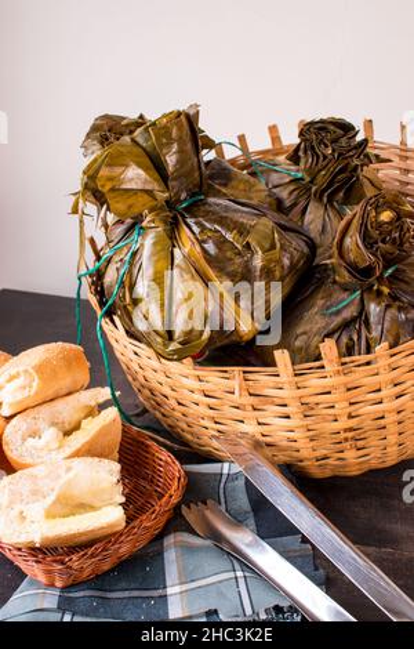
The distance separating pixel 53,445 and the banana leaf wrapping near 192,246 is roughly 0.226 m.
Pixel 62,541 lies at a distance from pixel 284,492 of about 0.195 m.
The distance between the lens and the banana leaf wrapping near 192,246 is 1.093 m.
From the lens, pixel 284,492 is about 1.048 m away.
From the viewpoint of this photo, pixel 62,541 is 1.031 m away.
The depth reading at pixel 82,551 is 1.023 m.
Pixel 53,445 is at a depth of 1.124 m.
